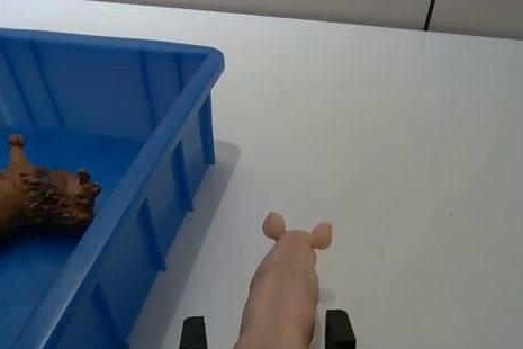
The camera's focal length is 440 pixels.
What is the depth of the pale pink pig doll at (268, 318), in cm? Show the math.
True span: about 2.8 cm
Edges: (241, 314), (314, 325)
Span in pixels = sqrt((314 - 241)^2 + (325 - 314)^2) = 74 px
Depth = focal length * true span / span in pixels = 440 * 2.8 / 74 = 16.6 cm
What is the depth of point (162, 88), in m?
0.279
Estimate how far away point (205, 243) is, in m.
0.251
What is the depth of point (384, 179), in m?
0.296
